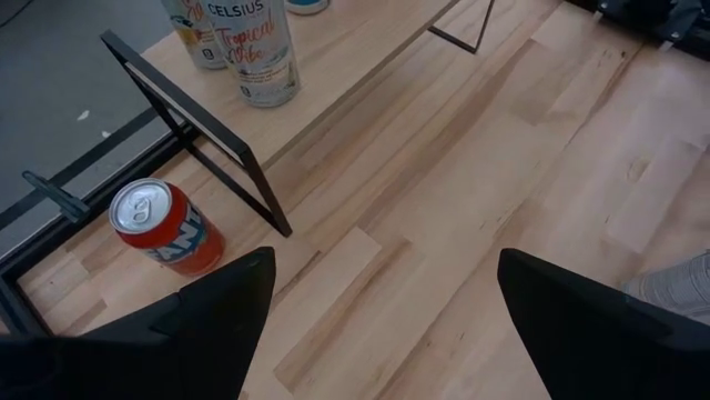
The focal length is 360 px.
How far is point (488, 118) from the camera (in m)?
0.494
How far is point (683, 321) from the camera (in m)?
0.064
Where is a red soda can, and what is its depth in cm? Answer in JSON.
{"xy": [166, 228], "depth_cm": 30.9}
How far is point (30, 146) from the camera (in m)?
1.538
